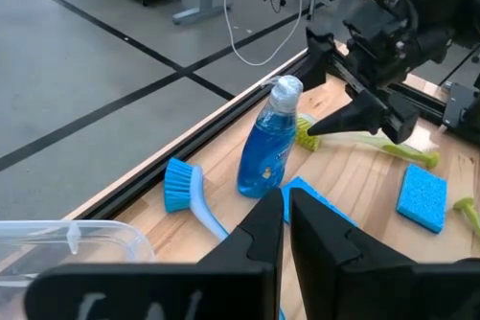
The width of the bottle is 4.9 cm.
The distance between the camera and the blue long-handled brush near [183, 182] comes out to 36.9 cm.
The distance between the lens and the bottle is 34.5 cm.
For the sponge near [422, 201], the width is 6.6 cm.
